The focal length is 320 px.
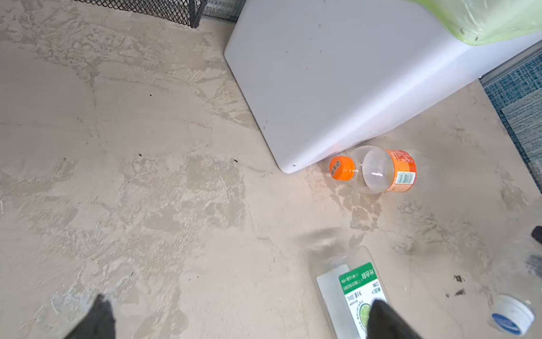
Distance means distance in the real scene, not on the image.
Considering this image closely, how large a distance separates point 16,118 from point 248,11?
0.915 feet

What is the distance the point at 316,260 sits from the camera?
404 mm

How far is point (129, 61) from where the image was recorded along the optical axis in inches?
14.78

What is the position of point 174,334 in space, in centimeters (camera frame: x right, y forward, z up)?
(-9.1, 30.2, -13.9)

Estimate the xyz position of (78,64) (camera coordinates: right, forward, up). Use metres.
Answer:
(-0.227, 0.343, 0.114)

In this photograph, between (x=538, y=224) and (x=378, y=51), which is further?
(x=538, y=224)

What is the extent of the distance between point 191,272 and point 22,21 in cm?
32.9

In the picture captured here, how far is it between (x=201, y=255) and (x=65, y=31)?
0.970 ft

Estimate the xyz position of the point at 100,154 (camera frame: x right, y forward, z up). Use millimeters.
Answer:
(-181, 322, 16)

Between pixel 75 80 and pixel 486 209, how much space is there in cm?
67.7

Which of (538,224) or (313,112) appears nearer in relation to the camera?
(313,112)

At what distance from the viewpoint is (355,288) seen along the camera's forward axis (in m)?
0.366

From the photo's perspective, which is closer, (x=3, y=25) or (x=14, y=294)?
(x=14, y=294)

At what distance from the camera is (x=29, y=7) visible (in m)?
0.337

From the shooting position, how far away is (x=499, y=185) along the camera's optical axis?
0.661 m

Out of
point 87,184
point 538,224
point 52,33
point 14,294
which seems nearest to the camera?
point 14,294

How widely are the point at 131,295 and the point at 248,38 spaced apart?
29.9cm

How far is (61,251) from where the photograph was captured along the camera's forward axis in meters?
0.279

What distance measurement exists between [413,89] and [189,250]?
0.839 ft

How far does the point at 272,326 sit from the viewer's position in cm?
35.0

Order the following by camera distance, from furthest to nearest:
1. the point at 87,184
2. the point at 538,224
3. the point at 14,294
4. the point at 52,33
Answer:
the point at 538,224 > the point at 52,33 > the point at 87,184 > the point at 14,294

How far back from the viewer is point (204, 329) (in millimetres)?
316

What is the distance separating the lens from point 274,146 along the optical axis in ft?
1.366
